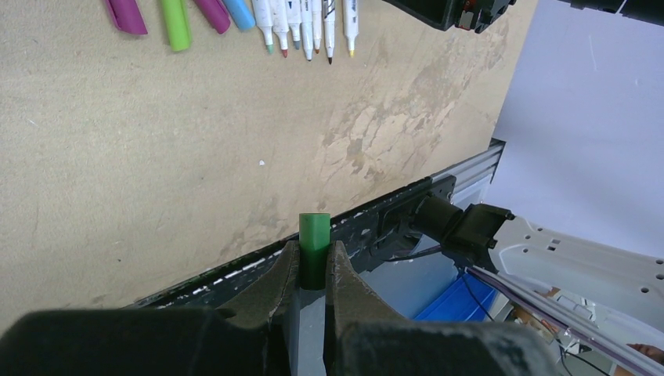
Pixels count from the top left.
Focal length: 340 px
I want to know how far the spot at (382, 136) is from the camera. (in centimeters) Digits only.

41.3

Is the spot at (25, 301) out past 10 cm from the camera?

yes

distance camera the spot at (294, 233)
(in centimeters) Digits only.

37.7

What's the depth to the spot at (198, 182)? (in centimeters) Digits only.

26.8

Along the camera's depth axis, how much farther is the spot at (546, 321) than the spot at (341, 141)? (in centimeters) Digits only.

35.4

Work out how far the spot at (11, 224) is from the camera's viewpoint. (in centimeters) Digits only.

19.5

